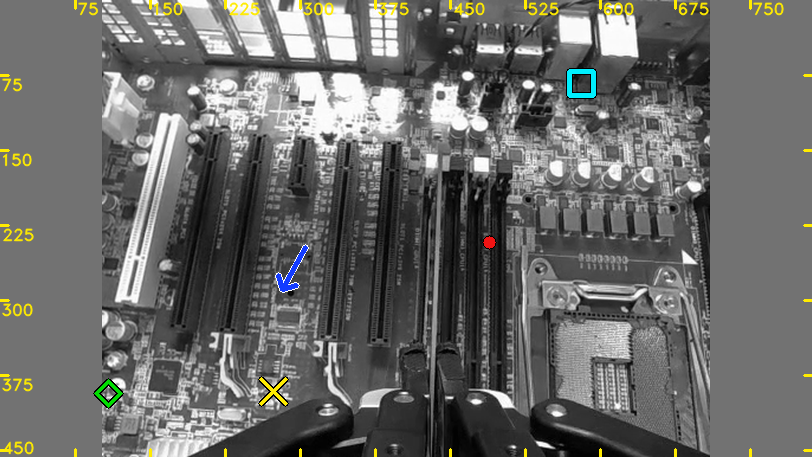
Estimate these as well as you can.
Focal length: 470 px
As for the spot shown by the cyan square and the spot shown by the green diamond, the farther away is the spot shown by the cyan square.
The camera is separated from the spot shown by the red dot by 20.5 cm.
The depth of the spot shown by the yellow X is 18.6 cm.
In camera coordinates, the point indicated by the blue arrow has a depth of 19.9 cm.
